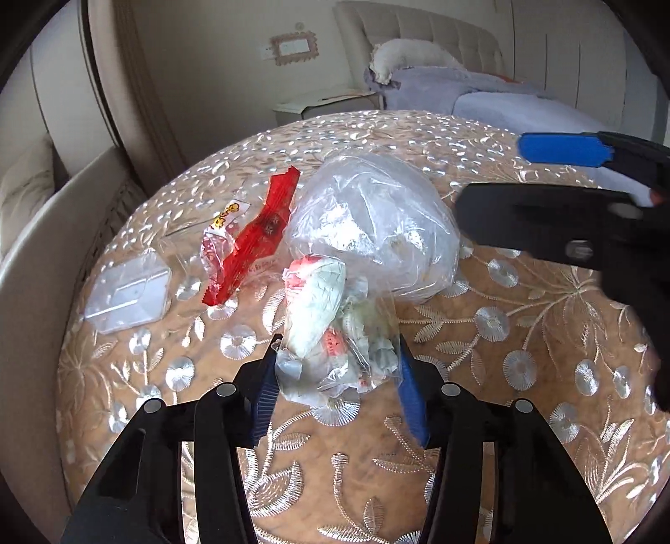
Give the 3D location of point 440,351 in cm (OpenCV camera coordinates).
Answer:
(5.5, 3.8, 12.5)

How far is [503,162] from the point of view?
25.4 centimetres

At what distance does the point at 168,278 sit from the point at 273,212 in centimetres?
13.5

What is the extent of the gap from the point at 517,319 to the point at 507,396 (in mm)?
50

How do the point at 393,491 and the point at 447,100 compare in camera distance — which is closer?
the point at 393,491

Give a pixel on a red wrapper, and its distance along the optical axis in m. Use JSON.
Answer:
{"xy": [255, 243], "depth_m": 0.127}

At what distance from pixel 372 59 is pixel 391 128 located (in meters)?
1.130

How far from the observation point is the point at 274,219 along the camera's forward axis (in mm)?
129

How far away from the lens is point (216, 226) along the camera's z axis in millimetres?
124

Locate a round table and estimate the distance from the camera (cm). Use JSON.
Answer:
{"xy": [523, 318], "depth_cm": 12.8}

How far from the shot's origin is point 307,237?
0.389 feet

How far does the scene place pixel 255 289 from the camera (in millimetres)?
171

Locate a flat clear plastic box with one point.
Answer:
[125, 293]

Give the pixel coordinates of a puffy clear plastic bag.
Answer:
(368, 222)

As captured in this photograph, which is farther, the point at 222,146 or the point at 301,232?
the point at 222,146

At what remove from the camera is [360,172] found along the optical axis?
103 mm

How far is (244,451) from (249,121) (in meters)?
1.474

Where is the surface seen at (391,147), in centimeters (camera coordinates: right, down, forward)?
(7.2, -17.2, 29.9)

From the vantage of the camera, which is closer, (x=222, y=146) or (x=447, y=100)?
(x=447, y=100)

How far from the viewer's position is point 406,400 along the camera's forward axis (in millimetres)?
87

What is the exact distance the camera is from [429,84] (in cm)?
86.0
